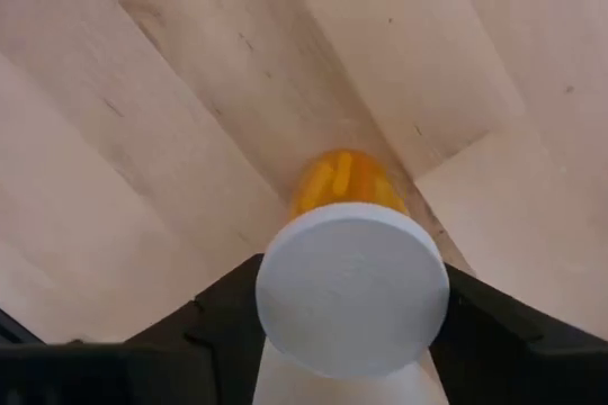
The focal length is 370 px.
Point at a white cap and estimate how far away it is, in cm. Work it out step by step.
Location: (352, 282)
Endpoints: (257, 296), (447, 283)
Size in the image = sqrt((447 - 257)**2 + (296 - 283)**2) = 190 px
Actual size ~ 4.1 cm
Distance from the camera = focal length * actual size / size in the image = 370 * 4.1 / 190 = 8.0 cm
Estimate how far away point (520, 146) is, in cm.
12.9
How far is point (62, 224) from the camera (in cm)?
15.3
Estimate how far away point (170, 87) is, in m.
0.128
